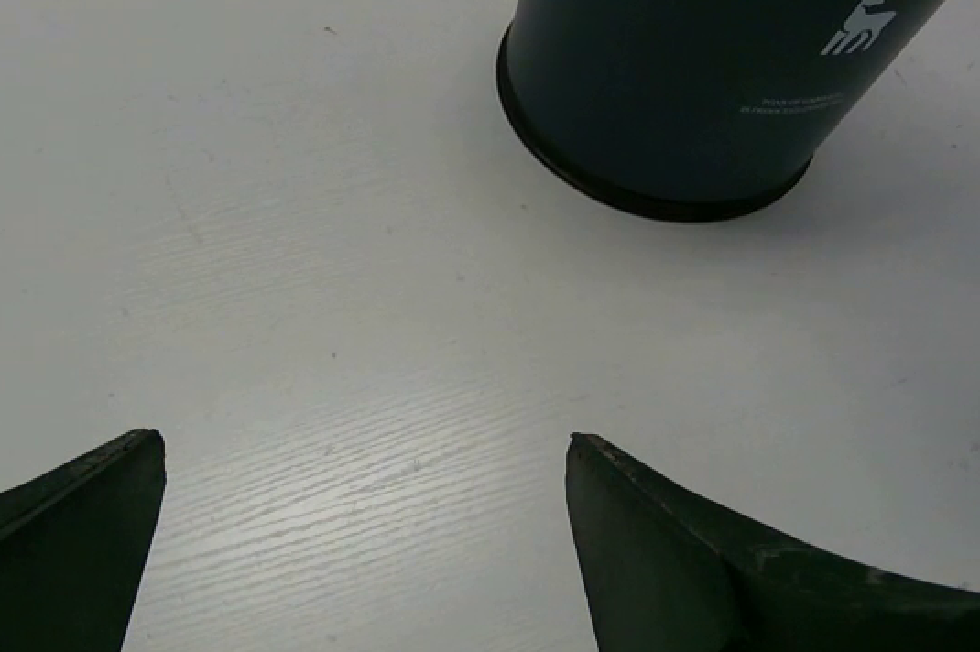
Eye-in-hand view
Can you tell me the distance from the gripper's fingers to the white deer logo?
~34.8 cm
